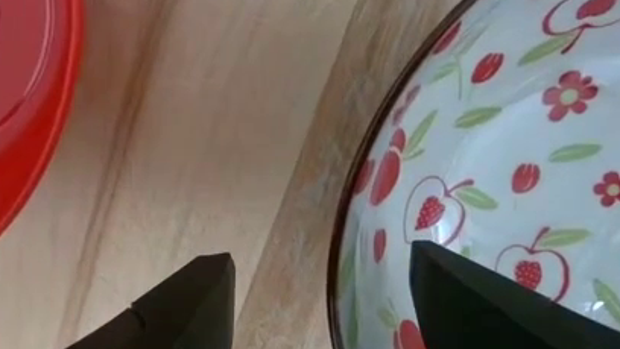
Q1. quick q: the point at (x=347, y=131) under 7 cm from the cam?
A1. no

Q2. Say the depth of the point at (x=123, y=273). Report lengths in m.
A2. 0.132 m, roughly.

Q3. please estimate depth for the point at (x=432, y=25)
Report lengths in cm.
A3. Close to 12.6 cm.

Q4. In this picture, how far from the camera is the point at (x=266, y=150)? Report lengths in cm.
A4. Looks like 12.9 cm.

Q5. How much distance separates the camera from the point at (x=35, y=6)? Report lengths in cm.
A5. That's 10.9 cm.

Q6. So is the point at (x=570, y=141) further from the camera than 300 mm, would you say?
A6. no

